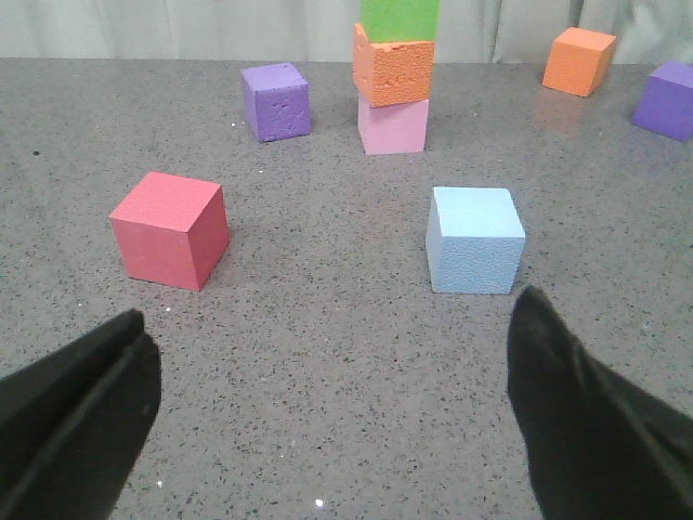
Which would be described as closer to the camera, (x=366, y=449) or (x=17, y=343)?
(x=366, y=449)

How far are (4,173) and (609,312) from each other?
558 millimetres

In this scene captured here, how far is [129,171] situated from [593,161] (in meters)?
0.47

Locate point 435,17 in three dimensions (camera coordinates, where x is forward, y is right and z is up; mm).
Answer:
(476, 79, 194)

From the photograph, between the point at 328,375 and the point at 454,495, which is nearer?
the point at 454,495

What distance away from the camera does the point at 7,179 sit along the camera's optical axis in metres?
0.52

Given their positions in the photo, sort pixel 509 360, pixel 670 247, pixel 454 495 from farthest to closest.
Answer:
1. pixel 670 247
2. pixel 454 495
3. pixel 509 360

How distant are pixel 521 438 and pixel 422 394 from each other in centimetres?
6.3

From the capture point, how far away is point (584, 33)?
67.5 cm

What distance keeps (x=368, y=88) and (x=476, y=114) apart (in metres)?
0.18

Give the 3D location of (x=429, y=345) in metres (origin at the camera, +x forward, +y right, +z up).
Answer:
(0.373, 0.057, -0.076)

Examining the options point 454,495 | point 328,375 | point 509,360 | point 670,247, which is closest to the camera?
point 509,360

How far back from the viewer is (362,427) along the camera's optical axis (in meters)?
0.32

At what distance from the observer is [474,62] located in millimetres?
754

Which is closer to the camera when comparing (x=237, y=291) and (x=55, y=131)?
(x=237, y=291)

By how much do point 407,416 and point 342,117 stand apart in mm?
390

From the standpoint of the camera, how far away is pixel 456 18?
71.7 cm

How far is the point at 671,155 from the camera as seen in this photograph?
571 mm

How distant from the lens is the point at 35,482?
6.6 cm

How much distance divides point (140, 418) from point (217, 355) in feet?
0.92

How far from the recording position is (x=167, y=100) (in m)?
0.65

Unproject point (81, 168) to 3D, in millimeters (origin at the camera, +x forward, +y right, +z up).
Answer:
(534, -265, 67)

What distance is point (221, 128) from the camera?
60.1cm
